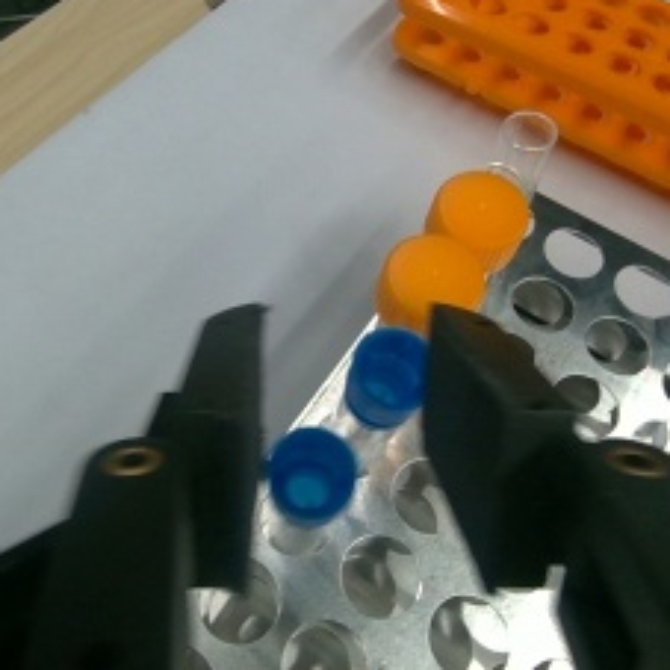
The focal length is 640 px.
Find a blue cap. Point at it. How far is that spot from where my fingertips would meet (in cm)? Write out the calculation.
Where the fingertips would meet: at (341, 358), depth ≈ 11.4 cm
Blue cap: at (385, 394), depth ≈ 9.7 cm
Forward = object depth - fingertip depth = 9.7 - 11.4 = -1.7 cm
Right of the fingertips ≈ 0.5 cm
Down from the fingertips ≈ 0.4 cm
Distance = √(forward² + right² + down²) = √((-1.7)² + 0.5² + 0.4²) = 1.8 cm
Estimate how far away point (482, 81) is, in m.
0.32
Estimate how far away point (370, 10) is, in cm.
37.2
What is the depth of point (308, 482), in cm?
9.7
